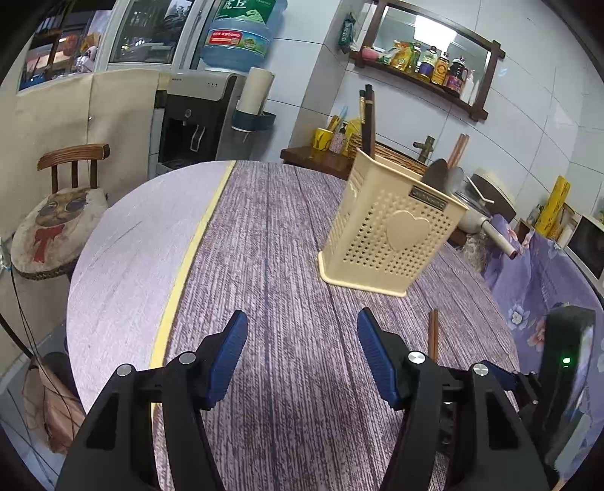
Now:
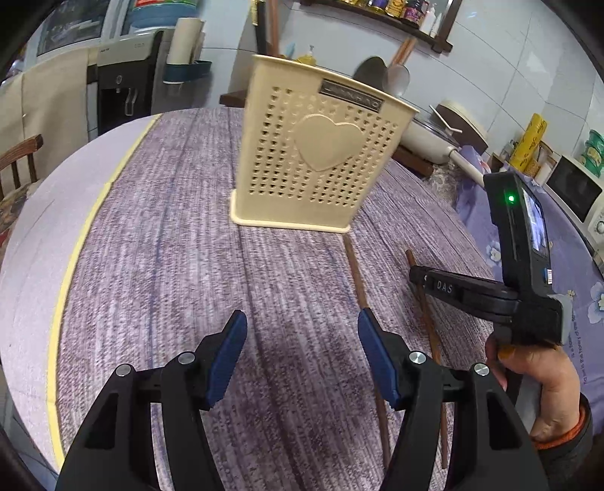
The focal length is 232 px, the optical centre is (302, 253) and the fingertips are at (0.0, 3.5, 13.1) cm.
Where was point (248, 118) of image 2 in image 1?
[358, 207]
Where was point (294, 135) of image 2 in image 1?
[386, 223]
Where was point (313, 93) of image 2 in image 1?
[404, 195]
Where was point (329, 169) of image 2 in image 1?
[403, 249]
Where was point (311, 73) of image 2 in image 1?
[406, 180]
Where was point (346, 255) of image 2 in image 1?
[404, 314]
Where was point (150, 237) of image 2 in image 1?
[256, 282]
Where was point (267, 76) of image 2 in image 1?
[378, 180]
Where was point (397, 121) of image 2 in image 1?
[454, 217]
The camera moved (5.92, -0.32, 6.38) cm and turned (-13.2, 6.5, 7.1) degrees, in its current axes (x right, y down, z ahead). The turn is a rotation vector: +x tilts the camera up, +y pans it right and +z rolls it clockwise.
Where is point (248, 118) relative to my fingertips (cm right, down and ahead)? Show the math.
Same point in image 1: (358, 207)
Lens distortion: too large to triangulate
Depth by eye ≈ 14.3 cm
Right of the camera ≈ -3.9 cm
Down from the camera ≈ -9.7 cm
From the fingertips = (right, down, depth) − fingertips = (-3.9, -9.7, 14.3) − (0.0, 3.5, 13.1) = (-3.9, -13.2, 1.2) cm
Between the fingers? no
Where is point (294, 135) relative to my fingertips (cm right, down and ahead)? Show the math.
Same point in image 1: (386, 223)
Lens distortion: too large to triangulate
Depth by eye ≈ 15.6 cm
Right of the camera ≈ -0.6 cm
Down from the camera ≈ -8.8 cm
From the fingertips = (right, down, depth) − fingertips = (-0.6, -8.8, 15.6) − (0.0, 3.5, 13.1) = (-0.6, -12.3, 2.5) cm
Between the fingers? no
